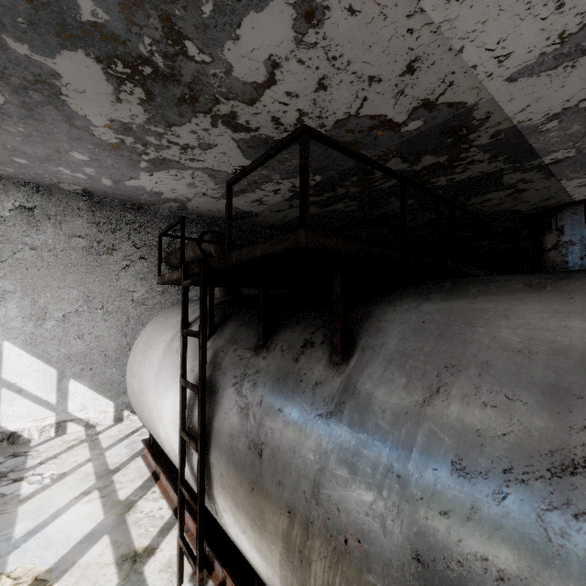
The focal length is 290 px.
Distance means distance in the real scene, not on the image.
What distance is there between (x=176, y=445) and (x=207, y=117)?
5.40m

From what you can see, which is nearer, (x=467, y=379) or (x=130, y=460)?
(x=467, y=379)

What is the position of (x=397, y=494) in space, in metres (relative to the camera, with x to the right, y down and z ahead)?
(0.54, 1.04, 1.50)

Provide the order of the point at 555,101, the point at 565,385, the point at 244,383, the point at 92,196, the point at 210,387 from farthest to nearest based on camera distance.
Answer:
1. the point at 92,196
2. the point at 555,101
3. the point at 210,387
4. the point at 244,383
5. the point at 565,385

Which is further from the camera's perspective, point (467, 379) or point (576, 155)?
point (576, 155)

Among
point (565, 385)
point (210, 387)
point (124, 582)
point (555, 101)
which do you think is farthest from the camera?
point (555, 101)

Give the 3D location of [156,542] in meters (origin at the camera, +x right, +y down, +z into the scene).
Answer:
(-2.03, 3.70, 4.35)

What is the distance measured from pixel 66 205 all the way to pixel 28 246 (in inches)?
59.2

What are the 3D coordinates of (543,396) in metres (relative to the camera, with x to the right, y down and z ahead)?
(1.12, 0.46, 1.31)

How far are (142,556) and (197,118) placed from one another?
6.97 meters

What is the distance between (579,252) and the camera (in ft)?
6.59

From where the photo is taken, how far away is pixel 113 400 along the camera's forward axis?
8953mm

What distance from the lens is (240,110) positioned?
510cm

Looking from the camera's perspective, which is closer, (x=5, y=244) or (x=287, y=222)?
(x=5, y=244)

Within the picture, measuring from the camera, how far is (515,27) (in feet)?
11.9

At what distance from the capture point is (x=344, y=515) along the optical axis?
1682 millimetres

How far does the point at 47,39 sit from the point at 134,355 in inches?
214

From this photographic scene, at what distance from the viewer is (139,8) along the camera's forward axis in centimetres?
337

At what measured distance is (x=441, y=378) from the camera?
1.65 m

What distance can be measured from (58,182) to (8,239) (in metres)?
1.93

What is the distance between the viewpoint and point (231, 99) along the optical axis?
15.9 feet

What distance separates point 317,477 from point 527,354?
1420 millimetres

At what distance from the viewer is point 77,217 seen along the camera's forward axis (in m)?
8.59
